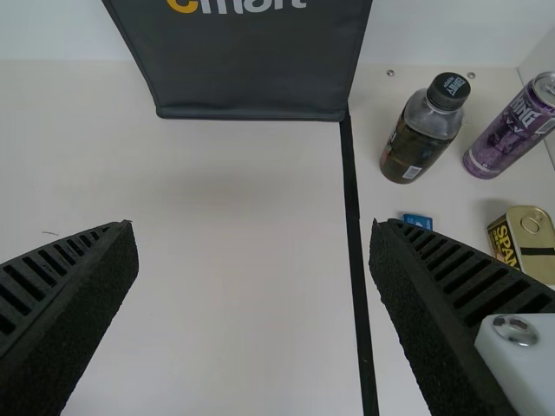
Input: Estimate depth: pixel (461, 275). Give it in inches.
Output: 3 in
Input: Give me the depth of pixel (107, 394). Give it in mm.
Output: 378 mm
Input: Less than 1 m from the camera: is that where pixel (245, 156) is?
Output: Yep
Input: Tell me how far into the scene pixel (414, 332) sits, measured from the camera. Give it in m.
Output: 0.08 m
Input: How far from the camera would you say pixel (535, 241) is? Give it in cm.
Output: 42 cm
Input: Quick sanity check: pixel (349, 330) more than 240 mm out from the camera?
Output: Yep
